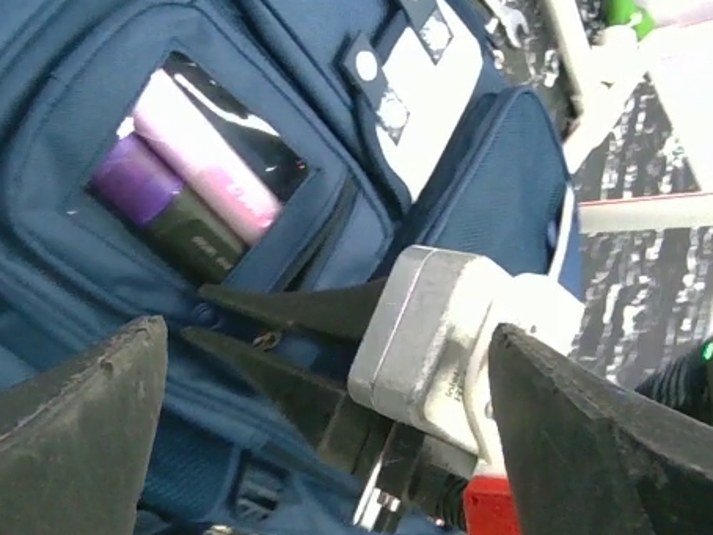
Input: Estimate the left/right move needed to align the gripper with the purple cap. In cm, please. Format: JSON Use signs: + is right.
Output: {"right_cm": -7.3}
Input: Lateral offset, tool tip to the pink pen? In cm, please. Format: JSON Use signs: + is right.
Output: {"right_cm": -6.0}
Input: Tell me how much farther the gripper must advance to line up with the pink pen. In cm, please. Format: JSON
Output: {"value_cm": 12.6}
